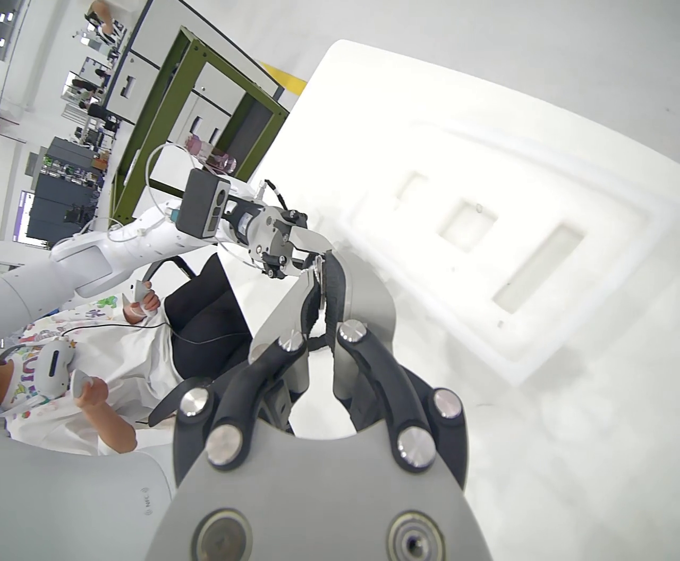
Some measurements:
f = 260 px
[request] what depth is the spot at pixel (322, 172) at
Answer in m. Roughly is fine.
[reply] 0.48 meters
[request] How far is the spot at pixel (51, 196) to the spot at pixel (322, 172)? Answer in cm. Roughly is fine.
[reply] 571 centimeters
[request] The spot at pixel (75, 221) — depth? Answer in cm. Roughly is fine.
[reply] 422 centimeters
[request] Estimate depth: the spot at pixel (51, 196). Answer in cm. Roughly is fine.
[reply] 390 centimeters
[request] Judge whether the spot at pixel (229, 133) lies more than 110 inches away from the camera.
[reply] no
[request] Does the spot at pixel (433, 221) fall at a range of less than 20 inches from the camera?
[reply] yes
